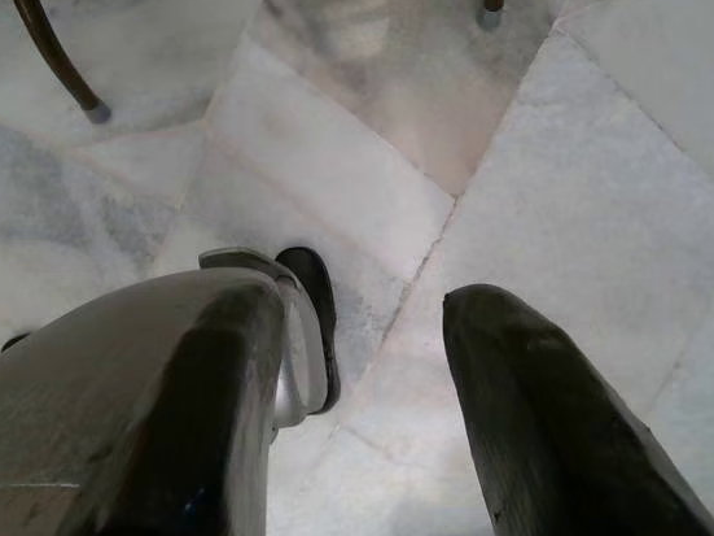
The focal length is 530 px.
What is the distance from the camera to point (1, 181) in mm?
580

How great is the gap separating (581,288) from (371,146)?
0.288 metres

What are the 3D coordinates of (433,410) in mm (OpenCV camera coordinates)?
(90, 167, 610)

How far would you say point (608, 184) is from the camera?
586 millimetres

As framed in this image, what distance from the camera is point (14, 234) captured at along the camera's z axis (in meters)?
0.585

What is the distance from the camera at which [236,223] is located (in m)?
0.588

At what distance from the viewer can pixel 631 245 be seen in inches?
23.43

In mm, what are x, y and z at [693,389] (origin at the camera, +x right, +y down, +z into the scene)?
(394, 143, 615)

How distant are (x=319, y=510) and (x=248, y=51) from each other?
1.766 feet

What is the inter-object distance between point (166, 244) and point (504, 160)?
39.2 cm

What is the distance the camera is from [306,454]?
616mm

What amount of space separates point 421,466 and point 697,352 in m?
0.347

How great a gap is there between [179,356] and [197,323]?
0.011m

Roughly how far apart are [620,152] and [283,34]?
0.394m

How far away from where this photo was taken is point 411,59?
57.1 centimetres

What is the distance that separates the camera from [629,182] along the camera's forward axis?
587 millimetres

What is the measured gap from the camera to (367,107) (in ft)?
1.891

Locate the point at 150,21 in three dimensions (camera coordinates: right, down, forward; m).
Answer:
(-0.226, -0.270, 0.565)
